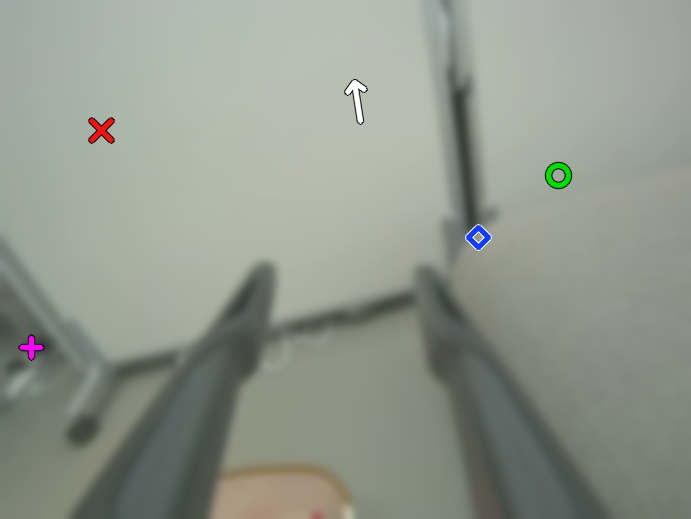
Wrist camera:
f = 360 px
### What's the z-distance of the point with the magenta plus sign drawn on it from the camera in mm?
I'd estimate 1189 millimeters.

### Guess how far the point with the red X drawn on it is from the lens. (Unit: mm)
Estimated at 651 millimeters.

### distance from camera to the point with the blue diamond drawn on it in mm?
Depth: 476 millimeters.

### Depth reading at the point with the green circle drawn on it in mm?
It's about 731 millimeters away.

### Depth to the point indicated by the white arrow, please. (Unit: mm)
Somewhere near 630 millimeters.

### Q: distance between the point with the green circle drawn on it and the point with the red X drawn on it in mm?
Roughly 921 millimeters.

